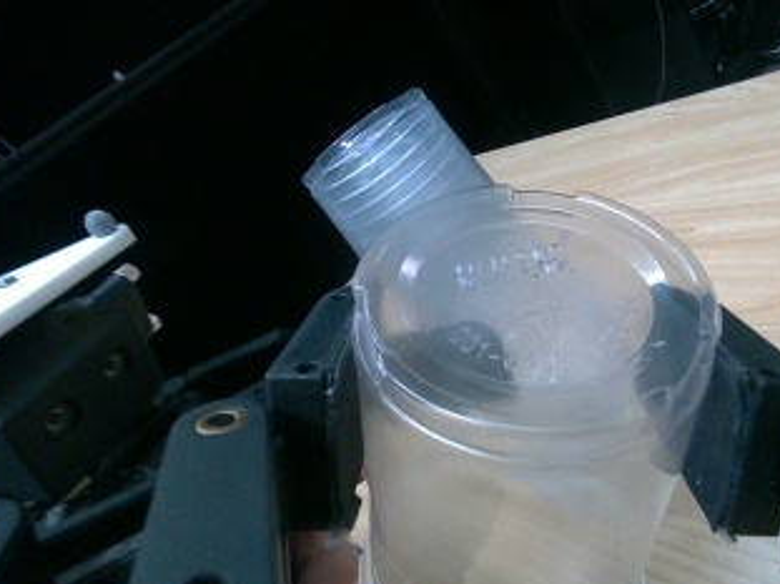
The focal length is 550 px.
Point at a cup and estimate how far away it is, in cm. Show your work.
Position in the image: (537, 319)
Endpoints: (362, 393), (703, 393)
Span in pixels = 703 - 362 = 341 px
Physical span ≈ 4.6 cm
Distance = focal length * physical span / span in pixels = 550 * 4.6 / 341 = 7.4 cm
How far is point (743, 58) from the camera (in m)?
1.650
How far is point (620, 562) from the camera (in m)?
0.084
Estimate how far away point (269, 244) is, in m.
1.122
